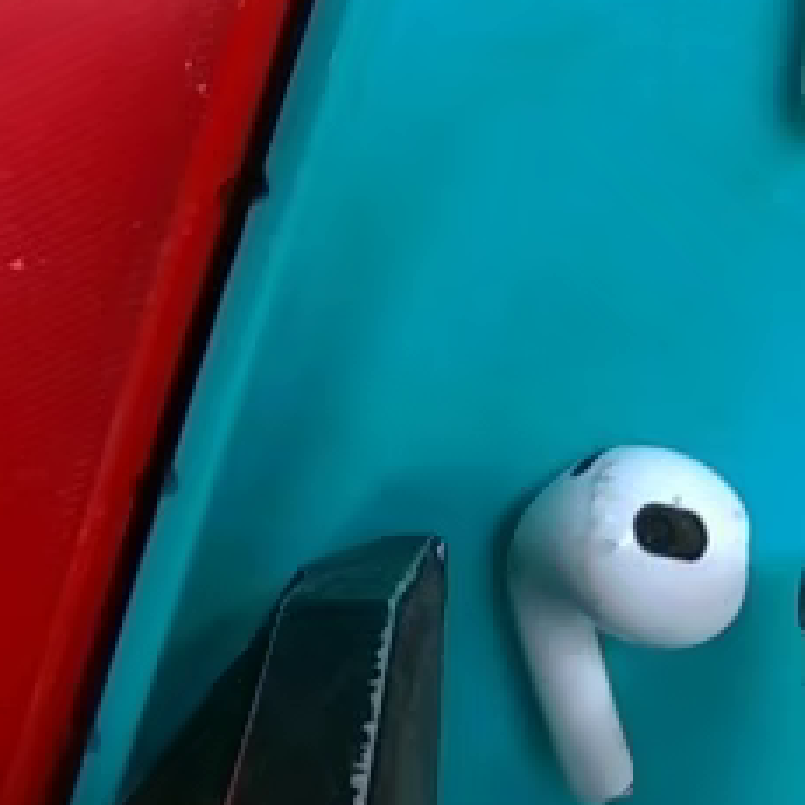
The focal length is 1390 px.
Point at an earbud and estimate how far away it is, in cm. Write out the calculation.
Location: (631, 547)
Edge pixels: (543, 708), (693, 459)
Span in pixels = sqrt((693 - 543)**2 + (708 - 459)**2) = 291 px
Physical span ~ 2.1 cm
Depth = focal length * physical span / span in pixels = 1390 * 2.1 / 291 = 10.0 cm
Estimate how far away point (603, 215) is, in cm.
9.6
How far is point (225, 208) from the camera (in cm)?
7.2
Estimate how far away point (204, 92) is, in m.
0.09
